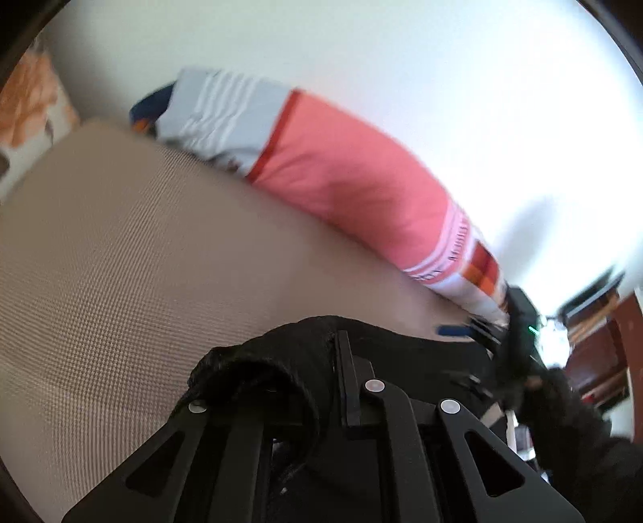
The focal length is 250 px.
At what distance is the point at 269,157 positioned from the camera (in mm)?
258

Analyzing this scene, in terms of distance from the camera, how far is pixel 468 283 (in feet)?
1.406

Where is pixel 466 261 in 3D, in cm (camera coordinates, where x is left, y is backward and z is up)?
(-26.3, -39.7, 2.0)

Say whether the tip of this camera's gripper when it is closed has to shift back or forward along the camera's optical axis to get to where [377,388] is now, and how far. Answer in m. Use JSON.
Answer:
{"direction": "back", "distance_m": 0.055}

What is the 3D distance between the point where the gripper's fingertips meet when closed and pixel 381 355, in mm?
49

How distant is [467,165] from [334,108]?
258mm

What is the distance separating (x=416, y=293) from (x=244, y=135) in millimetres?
375

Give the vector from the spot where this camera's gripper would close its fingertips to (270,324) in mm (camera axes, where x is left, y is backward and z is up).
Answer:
(46, -83, -12)

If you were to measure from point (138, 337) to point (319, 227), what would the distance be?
0.259 metres

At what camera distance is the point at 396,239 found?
0.355 m

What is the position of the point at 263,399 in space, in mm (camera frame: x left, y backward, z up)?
(19, -72, -42)

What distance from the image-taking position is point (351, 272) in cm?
33.2

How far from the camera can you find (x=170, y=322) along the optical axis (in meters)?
0.156

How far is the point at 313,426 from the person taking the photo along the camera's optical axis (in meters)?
0.067

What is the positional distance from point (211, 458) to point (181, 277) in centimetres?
16.2

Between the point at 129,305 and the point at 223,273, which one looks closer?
the point at 129,305

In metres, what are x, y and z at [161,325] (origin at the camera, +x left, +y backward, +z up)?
(0.117, -0.150, -0.039)

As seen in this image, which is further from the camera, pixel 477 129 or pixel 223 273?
pixel 477 129

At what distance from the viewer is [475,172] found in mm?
363

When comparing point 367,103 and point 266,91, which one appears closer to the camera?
point 266,91

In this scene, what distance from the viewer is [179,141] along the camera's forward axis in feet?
0.756

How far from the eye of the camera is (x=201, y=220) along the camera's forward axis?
0.715 ft

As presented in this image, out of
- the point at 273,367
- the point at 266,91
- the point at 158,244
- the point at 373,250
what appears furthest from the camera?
the point at 373,250

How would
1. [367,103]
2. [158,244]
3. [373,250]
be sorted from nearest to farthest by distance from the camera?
[158,244] → [367,103] → [373,250]

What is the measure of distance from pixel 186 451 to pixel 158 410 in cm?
11.3

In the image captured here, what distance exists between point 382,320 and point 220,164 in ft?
0.947

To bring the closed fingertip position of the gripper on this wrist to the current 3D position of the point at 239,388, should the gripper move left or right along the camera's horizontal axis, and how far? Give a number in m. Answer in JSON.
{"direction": "left", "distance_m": 0.028}
